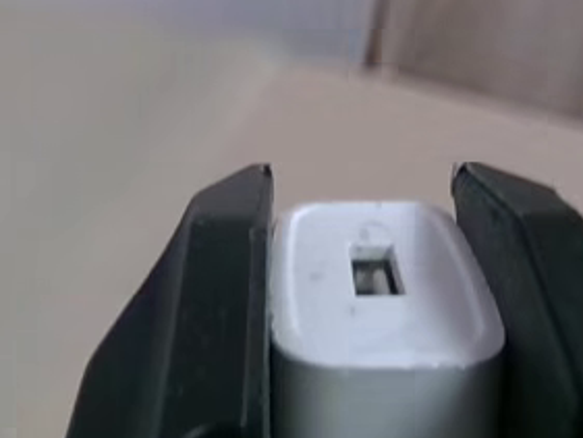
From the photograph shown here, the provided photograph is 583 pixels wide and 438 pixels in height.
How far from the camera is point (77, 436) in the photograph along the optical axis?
0.206ft

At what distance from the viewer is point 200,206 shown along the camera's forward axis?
0.280ft

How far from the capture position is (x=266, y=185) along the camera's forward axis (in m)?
0.093

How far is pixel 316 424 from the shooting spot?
0.074m

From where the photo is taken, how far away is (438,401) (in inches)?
2.86

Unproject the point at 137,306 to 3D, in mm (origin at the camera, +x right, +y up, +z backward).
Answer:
(-14, -8, -74)

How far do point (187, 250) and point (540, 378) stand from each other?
0.033 meters

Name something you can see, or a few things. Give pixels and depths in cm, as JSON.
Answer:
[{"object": "white charger", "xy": [384, 360], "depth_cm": 7.1}]

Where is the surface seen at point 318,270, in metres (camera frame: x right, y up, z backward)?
(0.003, -0.005, -0.083)

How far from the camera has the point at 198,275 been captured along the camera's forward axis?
73mm

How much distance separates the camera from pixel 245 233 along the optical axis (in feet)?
0.260

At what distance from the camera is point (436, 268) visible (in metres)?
0.083
